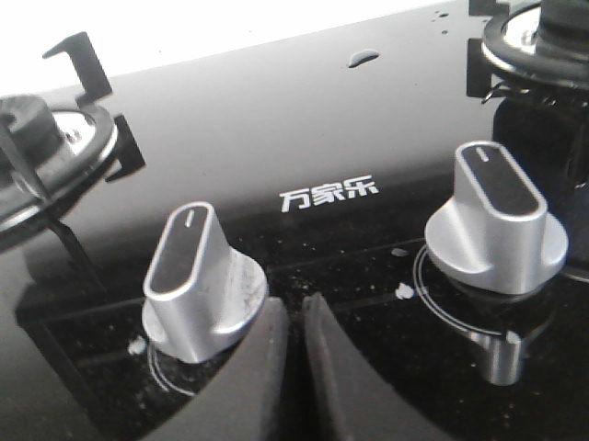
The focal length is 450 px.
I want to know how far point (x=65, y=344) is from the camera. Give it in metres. 0.177 metres
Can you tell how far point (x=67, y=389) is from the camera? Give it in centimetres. 16.0 centimetres
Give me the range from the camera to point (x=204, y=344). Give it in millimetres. 140 millimetres
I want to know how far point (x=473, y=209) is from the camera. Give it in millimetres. 139 millimetres
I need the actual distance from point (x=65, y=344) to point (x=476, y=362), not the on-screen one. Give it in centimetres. 14.9 centimetres
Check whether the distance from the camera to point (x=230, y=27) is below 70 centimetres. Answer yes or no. yes
